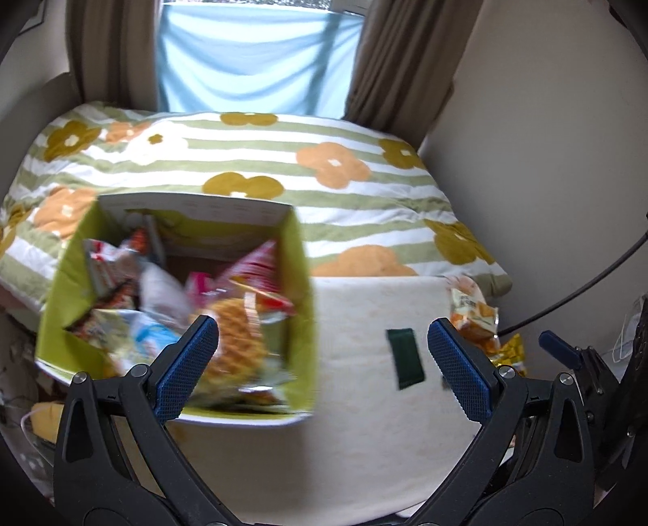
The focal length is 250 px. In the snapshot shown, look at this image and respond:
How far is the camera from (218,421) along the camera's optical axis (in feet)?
0.52

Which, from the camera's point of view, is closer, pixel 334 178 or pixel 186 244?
pixel 186 244

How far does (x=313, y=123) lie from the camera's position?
1.12 metres

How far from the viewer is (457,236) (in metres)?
0.81

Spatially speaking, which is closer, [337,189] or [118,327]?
[118,327]

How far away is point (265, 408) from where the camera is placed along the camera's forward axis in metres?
0.22

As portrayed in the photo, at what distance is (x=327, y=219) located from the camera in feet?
2.61

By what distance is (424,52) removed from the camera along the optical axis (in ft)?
3.01

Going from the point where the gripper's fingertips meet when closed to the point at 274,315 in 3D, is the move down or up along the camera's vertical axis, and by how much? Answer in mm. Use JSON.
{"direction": "down", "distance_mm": 42}

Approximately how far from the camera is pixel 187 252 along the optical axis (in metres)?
0.37

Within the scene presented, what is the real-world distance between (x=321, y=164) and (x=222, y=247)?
0.69 metres

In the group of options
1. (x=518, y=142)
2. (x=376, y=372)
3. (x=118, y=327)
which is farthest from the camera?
(x=518, y=142)

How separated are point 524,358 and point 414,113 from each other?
1343 millimetres

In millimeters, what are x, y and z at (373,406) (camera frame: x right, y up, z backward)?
(73, -234, -311)

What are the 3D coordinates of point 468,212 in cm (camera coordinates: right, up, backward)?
(69.1, 17.2, -104.2)

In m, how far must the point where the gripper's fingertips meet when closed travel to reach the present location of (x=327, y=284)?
0.30

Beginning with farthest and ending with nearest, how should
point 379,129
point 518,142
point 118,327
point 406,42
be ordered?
point 379,129 → point 406,42 → point 518,142 → point 118,327

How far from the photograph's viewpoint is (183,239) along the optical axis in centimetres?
35.0

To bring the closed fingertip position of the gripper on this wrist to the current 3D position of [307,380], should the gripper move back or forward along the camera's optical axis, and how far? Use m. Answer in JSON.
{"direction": "forward", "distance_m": 0.080}

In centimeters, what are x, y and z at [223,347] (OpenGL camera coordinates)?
(-9.6, -9.6, -21.2)

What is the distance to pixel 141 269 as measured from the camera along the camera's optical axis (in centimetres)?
27.9

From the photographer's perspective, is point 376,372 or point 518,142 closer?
point 376,372

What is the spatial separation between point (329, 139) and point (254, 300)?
0.99m

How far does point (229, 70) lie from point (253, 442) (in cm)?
149.4

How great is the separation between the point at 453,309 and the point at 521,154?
2.502ft

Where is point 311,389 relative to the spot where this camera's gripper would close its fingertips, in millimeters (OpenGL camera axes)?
(-11, -92, -69)

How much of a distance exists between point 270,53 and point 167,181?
0.88 meters
